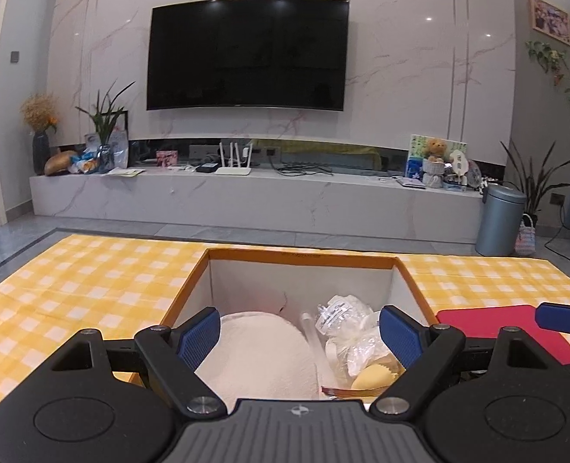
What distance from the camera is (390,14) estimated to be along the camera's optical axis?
5.035 ft

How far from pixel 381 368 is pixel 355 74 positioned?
1816mm

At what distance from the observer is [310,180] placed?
171.0cm

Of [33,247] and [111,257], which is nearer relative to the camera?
[111,257]

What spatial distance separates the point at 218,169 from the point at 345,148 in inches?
30.15

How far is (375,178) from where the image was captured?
182.1cm

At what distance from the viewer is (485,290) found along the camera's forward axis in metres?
0.484

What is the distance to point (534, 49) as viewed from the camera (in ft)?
4.776

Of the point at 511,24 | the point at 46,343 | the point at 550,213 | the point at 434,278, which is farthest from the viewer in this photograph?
the point at 550,213

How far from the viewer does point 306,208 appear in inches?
69.19

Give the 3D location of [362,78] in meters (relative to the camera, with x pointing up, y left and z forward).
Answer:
(0.898, -0.443, 1.704)

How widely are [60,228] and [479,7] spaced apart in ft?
10.052

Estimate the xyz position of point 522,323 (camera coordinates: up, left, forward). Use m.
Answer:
(-0.081, -0.208, 0.219)

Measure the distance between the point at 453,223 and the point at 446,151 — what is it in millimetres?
447

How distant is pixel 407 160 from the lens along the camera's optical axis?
1.861 m

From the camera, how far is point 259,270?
351 mm

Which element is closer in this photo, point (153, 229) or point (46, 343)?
point (46, 343)

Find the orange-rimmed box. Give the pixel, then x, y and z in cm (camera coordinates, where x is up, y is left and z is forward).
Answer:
(304, 256), at (-2.7, -2.1, 34.3)
